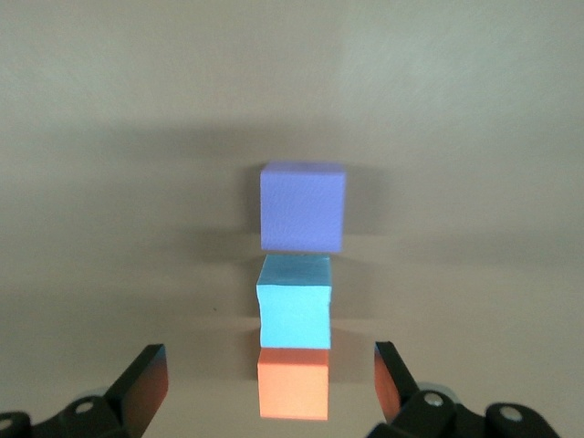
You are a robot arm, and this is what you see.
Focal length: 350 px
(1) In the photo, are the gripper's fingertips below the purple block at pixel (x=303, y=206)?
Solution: Yes.
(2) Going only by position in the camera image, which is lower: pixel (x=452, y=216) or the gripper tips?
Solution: In the camera image, the gripper tips appear lower than pixel (x=452, y=216).
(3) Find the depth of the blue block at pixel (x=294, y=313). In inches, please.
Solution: 11 inches from the camera.
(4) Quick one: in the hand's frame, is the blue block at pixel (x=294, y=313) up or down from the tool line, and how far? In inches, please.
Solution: In gripper coordinates, the vertical correction needed to align with the blue block at pixel (x=294, y=313) is 1 inch down.
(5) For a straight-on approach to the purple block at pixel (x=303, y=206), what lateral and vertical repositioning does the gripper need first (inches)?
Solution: Shift 1 inch right and 2 inches up.
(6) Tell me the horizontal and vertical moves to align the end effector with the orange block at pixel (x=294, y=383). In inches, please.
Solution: 0 inches right and 4 inches down in the gripper's frame.
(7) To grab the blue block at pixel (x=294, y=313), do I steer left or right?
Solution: Right, as far as I can tell.
